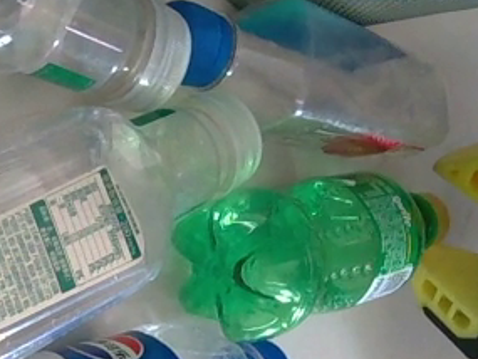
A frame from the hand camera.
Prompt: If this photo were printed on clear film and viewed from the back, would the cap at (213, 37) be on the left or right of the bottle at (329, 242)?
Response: Right.

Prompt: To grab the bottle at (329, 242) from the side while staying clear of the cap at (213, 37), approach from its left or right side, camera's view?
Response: Right.

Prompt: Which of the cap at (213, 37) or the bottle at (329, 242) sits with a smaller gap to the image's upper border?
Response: The cap.

